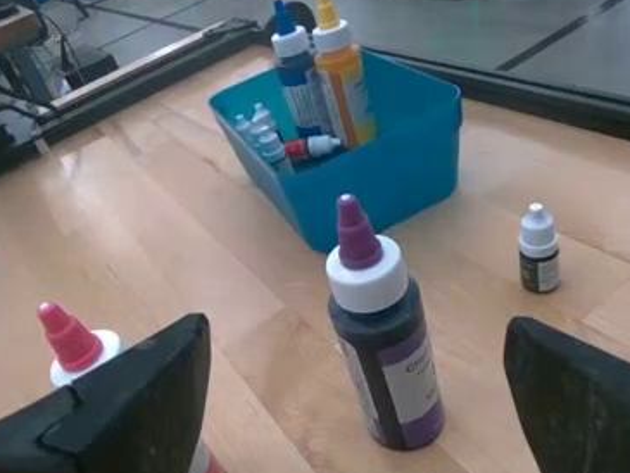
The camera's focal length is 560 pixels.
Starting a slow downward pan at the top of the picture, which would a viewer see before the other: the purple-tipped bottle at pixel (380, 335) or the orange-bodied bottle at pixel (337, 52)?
the orange-bodied bottle
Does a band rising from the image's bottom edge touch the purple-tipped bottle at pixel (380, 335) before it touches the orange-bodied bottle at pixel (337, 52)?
yes
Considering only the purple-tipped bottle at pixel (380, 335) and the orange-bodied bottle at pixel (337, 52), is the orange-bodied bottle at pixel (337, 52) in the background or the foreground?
the background
